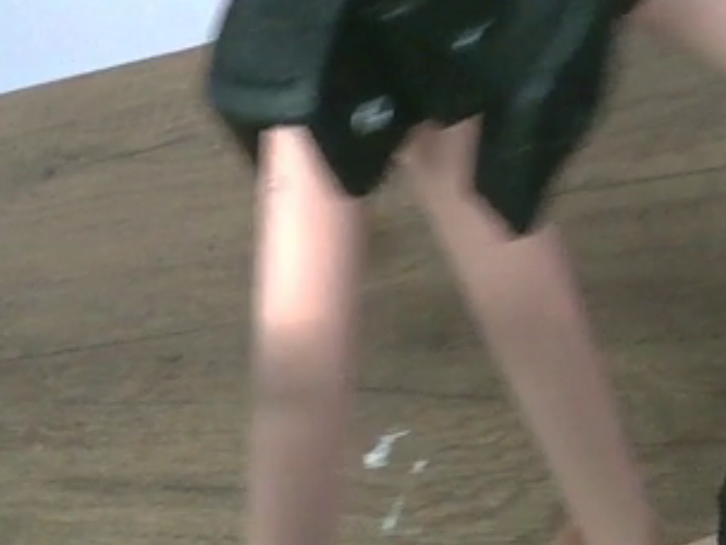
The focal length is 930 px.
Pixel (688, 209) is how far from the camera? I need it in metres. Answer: The depth is 0.388 m.
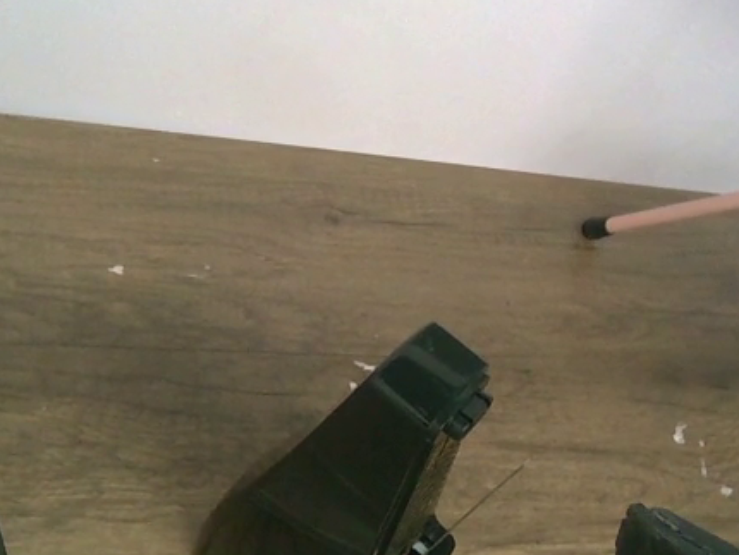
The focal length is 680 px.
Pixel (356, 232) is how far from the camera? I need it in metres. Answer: The depth is 0.551 m.
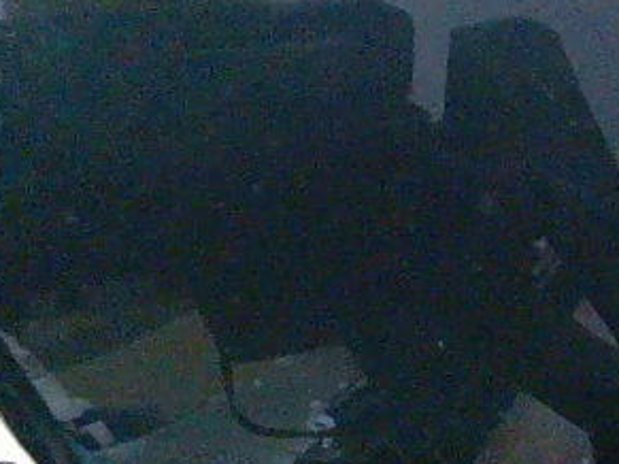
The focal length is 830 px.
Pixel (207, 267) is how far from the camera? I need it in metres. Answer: The depth is 0.066 m.
